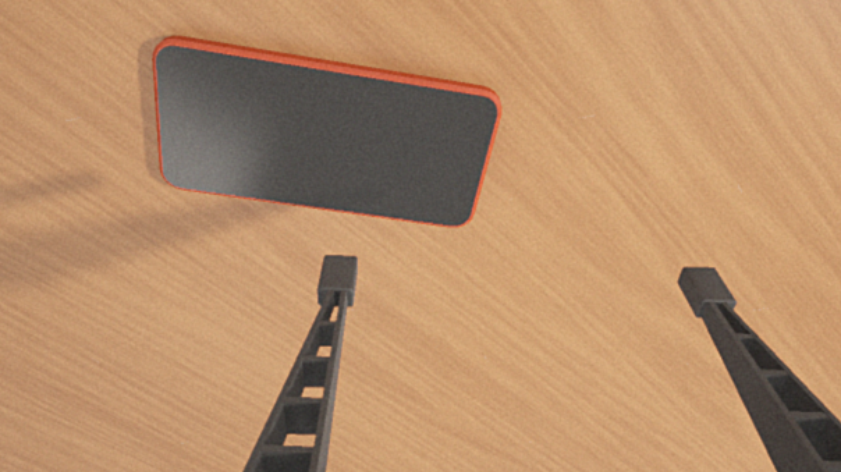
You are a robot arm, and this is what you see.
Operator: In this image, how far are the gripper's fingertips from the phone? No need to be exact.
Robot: about 112 mm
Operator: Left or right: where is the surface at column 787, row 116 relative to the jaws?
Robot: right
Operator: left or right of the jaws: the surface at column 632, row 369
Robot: right
